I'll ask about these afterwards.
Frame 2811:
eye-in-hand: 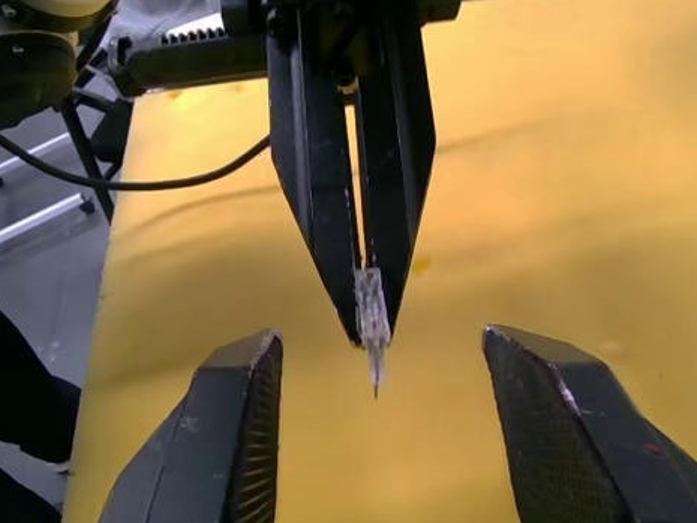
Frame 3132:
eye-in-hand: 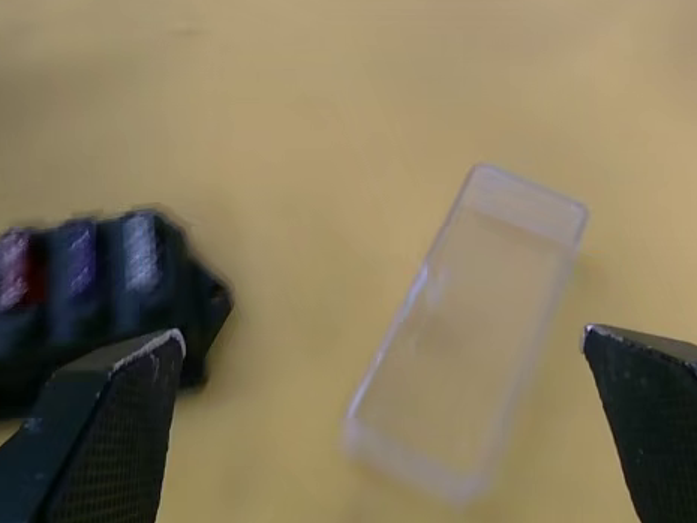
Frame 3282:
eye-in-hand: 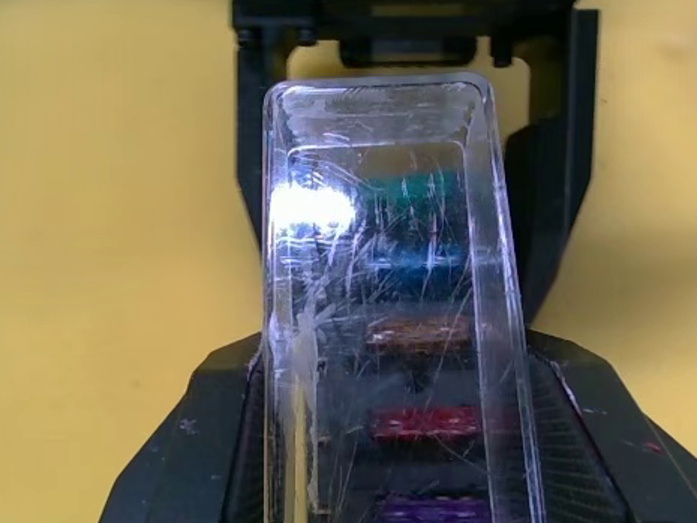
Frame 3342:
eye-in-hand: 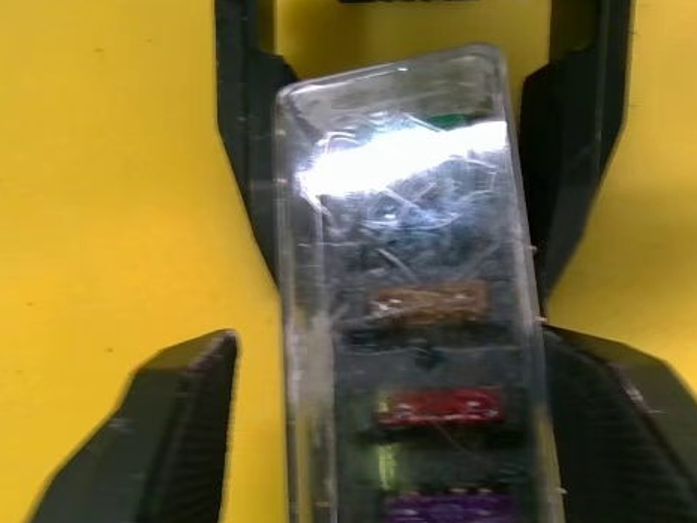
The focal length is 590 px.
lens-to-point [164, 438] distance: 66 mm.
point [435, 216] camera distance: 103 mm.
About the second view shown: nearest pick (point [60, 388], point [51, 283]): Point [60, 388].
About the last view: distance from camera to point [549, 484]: 88 mm.
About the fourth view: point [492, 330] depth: 96 mm.
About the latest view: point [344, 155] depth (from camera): 107 mm.
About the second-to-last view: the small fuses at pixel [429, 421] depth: 85 mm.
